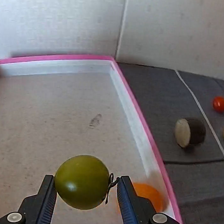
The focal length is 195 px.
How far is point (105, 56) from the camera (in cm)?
29.1
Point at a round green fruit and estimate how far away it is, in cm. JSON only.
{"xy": [82, 182], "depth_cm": 10.1}
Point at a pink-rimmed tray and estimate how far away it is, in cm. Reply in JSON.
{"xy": [56, 57], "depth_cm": 28.4}
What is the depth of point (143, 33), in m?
0.295
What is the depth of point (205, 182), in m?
0.186
